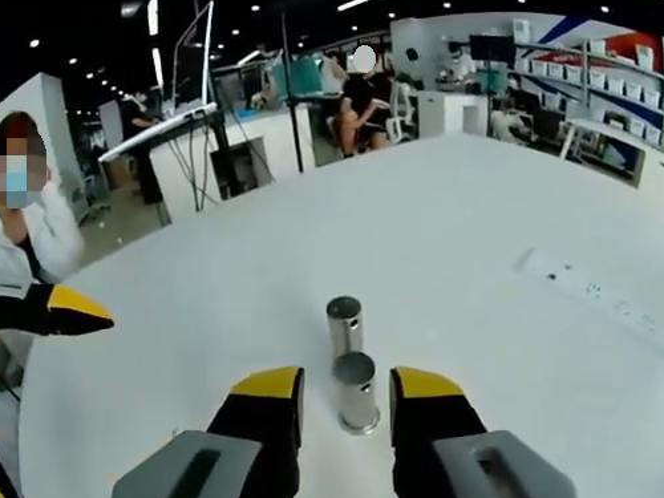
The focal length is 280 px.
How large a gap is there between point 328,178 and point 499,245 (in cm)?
33.6

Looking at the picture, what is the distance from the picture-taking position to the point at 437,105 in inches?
110.75

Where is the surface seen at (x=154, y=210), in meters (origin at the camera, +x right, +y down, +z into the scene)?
(-1.954, -0.418, 2.647)

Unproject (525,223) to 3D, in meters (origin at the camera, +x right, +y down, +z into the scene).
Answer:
(0.262, -0.033, 0.316)

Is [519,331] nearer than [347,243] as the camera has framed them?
Yes

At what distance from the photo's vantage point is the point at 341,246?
32.0cm

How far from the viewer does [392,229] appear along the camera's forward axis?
340mm

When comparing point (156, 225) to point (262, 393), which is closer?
point (262, 393)

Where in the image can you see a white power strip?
(614, 306)

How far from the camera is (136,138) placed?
403mm

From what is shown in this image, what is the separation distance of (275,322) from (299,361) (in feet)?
0.162

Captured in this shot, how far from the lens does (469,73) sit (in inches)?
129.97

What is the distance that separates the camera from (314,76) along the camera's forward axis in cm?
146.7

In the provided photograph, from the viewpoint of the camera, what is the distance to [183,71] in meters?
0.543

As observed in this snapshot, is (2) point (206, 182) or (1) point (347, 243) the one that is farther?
(2) point (206, 182)

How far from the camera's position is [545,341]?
16.9 cm

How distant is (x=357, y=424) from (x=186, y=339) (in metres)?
0.167

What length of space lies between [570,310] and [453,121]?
3359 millimetres
